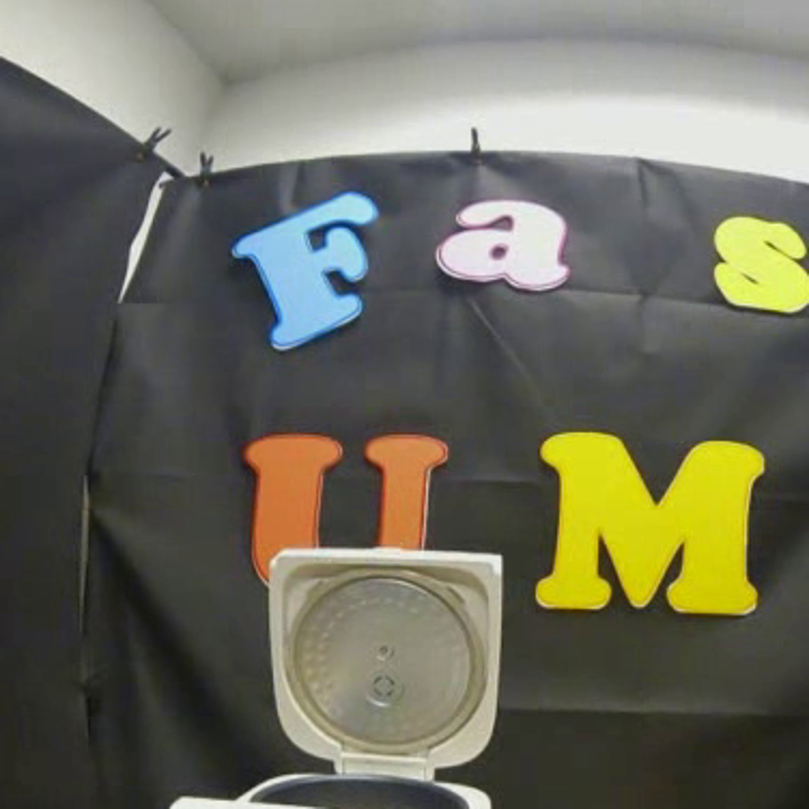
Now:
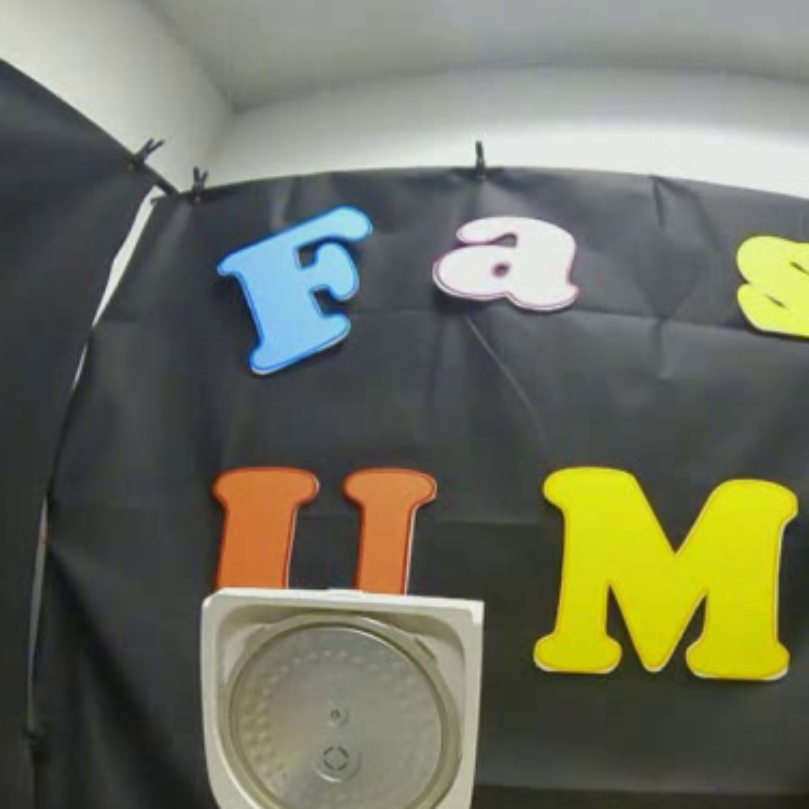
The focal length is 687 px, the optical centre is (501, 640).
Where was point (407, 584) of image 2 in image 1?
[427, 536]
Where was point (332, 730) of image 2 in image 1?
[380, 663]
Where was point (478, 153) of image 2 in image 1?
[474, 139]
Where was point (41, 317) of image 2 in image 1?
[68, 305]
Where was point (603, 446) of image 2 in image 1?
[593, 412]
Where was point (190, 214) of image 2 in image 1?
[199, 197]
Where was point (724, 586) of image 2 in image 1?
[699, 534]
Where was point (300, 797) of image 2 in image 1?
[354, 720]
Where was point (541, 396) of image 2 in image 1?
[536, 368]
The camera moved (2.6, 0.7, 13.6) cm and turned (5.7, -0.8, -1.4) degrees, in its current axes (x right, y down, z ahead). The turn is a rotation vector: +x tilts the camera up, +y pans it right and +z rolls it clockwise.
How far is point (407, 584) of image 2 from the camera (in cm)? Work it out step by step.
In image 1: (427, 536)
Lens distortion: too large to triangulate
Depth by eye ~ 88.9 cm
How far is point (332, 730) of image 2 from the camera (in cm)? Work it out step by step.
In image 1: (380, 663)
Lens distortion: too large to triangulate
Depth by eye ~ 55.5 cm
